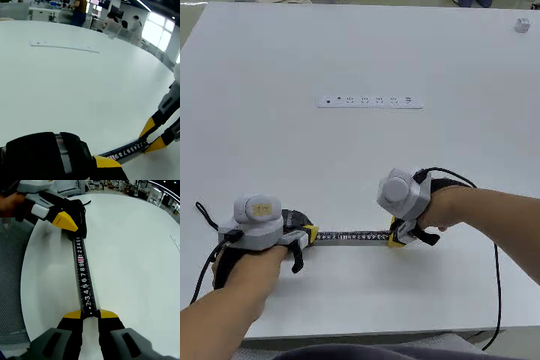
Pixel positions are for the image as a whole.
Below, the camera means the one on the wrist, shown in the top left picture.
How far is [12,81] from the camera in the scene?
0.700 ft

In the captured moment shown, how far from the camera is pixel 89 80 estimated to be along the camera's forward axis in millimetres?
323

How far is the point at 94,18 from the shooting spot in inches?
134.72

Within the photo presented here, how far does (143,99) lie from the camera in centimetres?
37.0

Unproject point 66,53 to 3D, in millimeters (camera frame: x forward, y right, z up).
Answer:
(416, -76, 129)

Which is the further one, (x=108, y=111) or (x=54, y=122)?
(x=108, y=111)

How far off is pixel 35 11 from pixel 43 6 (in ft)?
7.776

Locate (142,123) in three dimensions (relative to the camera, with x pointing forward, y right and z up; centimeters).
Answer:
(27.7, 13.5, -7.4)

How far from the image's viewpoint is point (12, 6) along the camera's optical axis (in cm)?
74.0

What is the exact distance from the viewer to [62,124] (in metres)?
0.185

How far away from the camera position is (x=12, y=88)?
0.650ft

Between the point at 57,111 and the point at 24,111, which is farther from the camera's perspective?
the point at 57,111

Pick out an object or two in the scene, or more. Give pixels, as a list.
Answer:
- black tape measure case (40, 167)

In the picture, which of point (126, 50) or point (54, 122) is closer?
point (54, 122)

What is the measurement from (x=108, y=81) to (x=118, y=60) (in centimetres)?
25.7

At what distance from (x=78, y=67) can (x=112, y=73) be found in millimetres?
125

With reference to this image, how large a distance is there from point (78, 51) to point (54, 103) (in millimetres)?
312

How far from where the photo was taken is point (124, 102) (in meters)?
0.310
